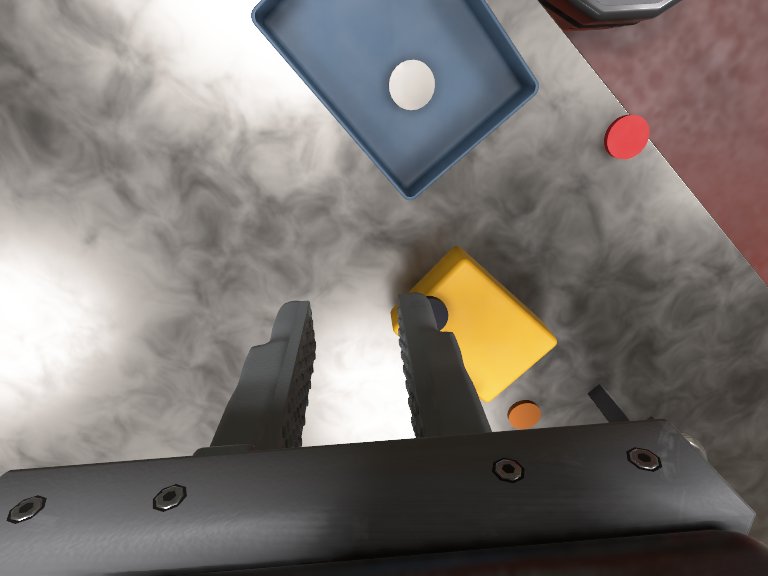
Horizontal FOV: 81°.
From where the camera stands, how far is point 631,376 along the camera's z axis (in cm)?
68.5

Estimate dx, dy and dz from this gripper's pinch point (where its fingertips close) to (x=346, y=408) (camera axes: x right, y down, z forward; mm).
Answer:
(-46, 169, 515)

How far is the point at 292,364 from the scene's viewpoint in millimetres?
121

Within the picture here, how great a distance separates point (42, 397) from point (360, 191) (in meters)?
0.54

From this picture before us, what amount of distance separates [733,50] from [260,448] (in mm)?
1721

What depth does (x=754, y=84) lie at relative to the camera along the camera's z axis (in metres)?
1.33

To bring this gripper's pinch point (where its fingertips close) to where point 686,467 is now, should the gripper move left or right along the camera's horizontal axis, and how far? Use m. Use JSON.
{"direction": "right", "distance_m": 0.055}

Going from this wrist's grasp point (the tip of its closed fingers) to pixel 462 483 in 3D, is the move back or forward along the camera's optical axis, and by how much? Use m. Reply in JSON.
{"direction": "back", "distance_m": 0.097}

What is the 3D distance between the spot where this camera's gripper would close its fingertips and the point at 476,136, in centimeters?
39.4

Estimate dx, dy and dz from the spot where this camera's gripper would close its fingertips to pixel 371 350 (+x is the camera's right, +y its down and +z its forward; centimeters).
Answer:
(-0.8, 7.6, 47.7)

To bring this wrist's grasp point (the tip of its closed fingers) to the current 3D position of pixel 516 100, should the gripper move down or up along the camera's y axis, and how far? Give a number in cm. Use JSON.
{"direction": "up", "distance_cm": 21.4}

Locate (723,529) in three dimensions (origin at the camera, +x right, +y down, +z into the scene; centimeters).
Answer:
(4.5, 3.2, 6.0)

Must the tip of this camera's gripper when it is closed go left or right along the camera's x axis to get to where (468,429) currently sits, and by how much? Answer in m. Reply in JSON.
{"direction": "right", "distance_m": 0.028}

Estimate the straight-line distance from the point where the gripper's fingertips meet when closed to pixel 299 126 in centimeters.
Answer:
41.0

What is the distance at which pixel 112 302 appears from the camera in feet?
1.93

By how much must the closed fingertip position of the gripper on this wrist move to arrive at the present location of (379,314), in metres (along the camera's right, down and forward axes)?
(0.004, 0.024, 0.454)

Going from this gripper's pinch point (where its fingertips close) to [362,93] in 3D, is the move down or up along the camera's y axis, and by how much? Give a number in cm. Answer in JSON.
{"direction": "up", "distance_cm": 22.6}

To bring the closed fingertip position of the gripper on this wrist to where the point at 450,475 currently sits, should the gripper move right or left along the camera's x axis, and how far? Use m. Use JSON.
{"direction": "right", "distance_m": 0.020}

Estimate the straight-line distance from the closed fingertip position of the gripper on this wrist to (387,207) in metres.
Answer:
0.41

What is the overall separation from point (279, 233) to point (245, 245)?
4.6cm
